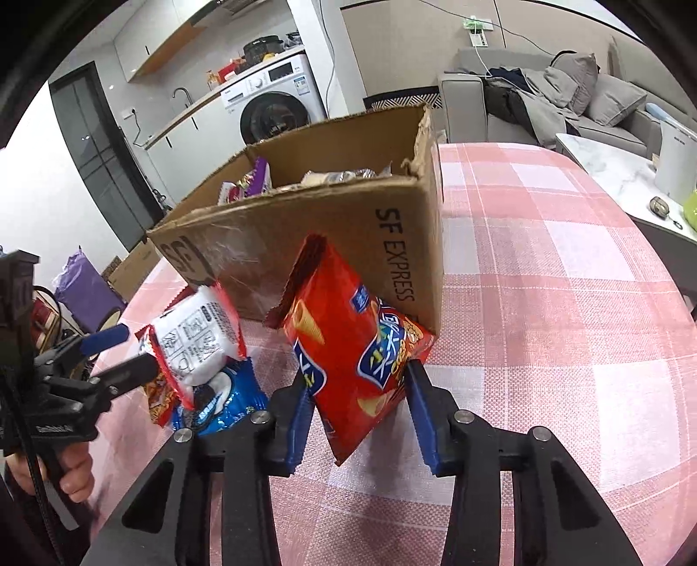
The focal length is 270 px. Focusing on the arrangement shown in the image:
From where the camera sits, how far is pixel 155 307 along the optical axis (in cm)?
30.7

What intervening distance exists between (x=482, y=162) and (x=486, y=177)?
54 millimetres

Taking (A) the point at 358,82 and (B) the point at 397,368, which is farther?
(A) the point at 358,82

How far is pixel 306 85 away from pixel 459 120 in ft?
2.939

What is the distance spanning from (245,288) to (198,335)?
0.046 metres

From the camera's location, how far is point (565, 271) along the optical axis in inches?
6.34

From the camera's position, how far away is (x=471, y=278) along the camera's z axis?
180mm

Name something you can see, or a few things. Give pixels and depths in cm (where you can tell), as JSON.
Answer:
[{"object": "blue cookie packet", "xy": [222, 401], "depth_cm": 14.0}, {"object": "red chip bag", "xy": [349, 348], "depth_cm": 9.7}, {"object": "open SF cardboard box", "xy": [290, 217], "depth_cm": 10.7}, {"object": "white kettle", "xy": [675, 161]}]

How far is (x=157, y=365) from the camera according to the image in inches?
5.86

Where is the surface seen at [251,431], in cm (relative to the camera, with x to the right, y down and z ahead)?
(-3.3, 3.9, 6.9)

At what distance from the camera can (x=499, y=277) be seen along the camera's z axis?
175 mm

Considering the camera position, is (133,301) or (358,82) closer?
(133,301)

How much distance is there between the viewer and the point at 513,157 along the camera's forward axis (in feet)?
1.008

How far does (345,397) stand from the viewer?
9.8 centimetres

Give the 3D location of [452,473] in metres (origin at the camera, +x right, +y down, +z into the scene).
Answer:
(0.027, 0.051, 0.064)

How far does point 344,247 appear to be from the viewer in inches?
4.46

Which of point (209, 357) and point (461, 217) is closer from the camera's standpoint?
point (209, 357)

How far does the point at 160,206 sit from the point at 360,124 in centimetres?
284.3
